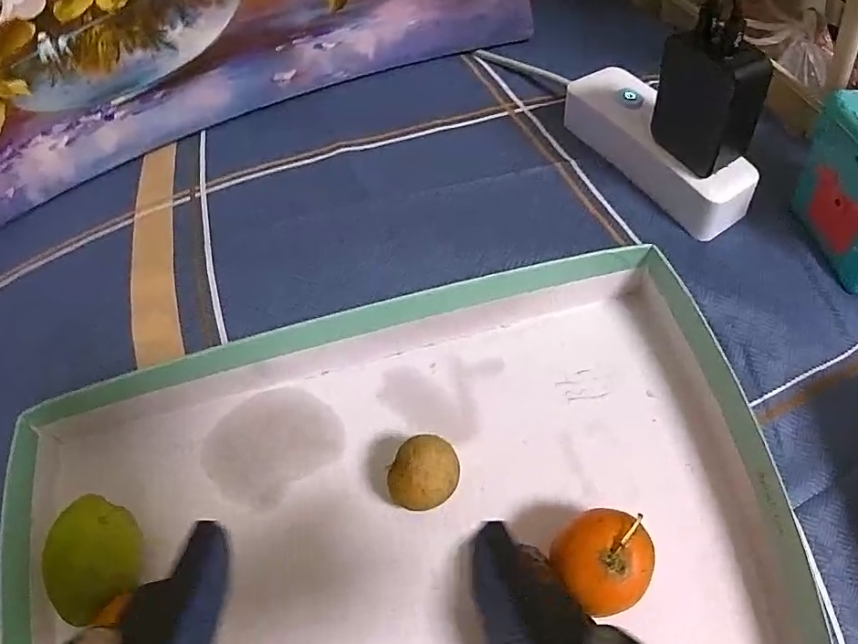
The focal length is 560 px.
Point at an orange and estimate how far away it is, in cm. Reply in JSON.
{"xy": [604, 576], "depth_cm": 15.0}
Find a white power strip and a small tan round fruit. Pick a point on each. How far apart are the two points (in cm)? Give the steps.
White power strip: at (610, 106), depth ~ 25.3 cm
Small tan round fruit: at (427, 465), depth ~ 18.6 cm
Difference across the image ~ 21.5 cm
Depth difference = 25.3 - 18.6 = 6.7 cm
Distance = sqrt(difference across the image**2 + depth difference**2) = sqrt(21.5**2 + 6.7**2) = 22.5 cm
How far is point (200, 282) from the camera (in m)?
0.273
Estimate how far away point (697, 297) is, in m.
0.221
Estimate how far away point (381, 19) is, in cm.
31.6
